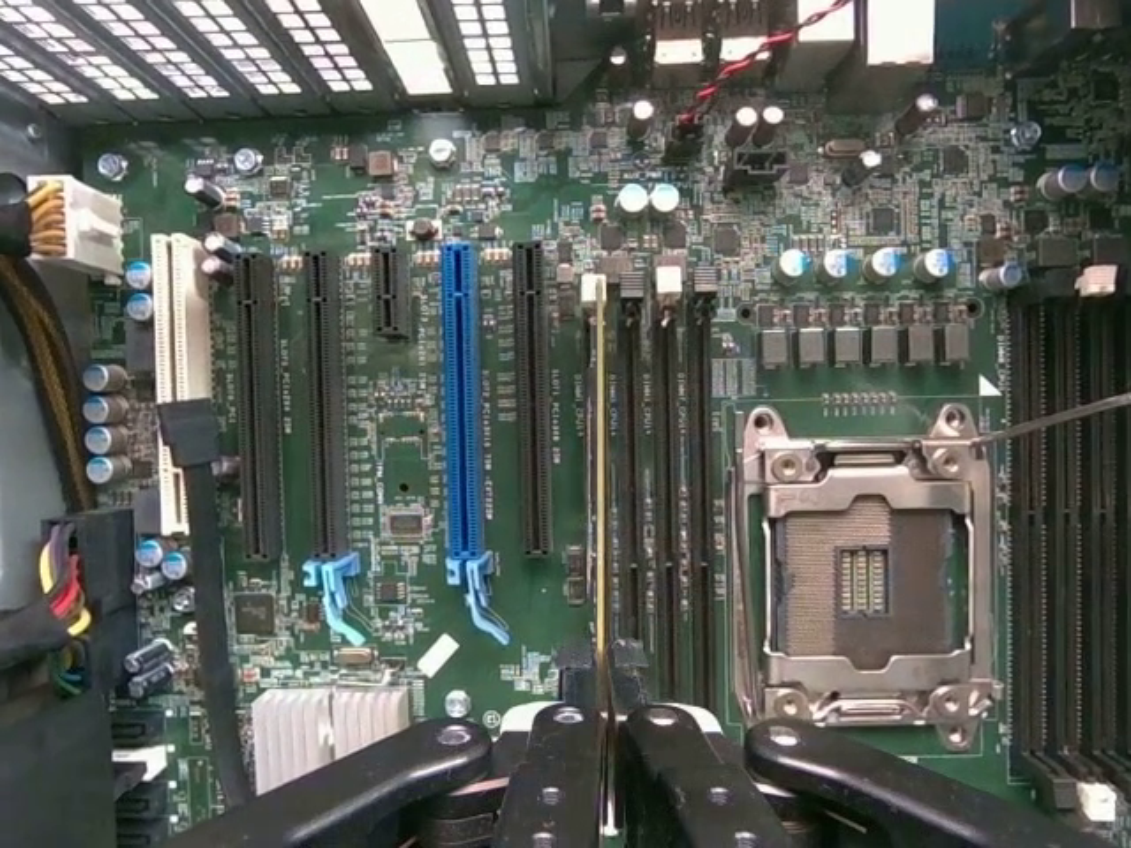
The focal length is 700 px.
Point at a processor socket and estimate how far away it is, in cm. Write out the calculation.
Pixel: (870, 596)
Endpoints: (859, 438), (871, 724)
Size in pixels = √((871 - 859)² + (724 - 438)²) = 286 px
True size ≈ 8.4 cm
Depth = focal length · true size / size in pixels = 700 · 8.4 / 286 = 20.6 cm
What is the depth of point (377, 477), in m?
0.209
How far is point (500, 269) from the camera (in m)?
0.207
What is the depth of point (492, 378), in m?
0.207
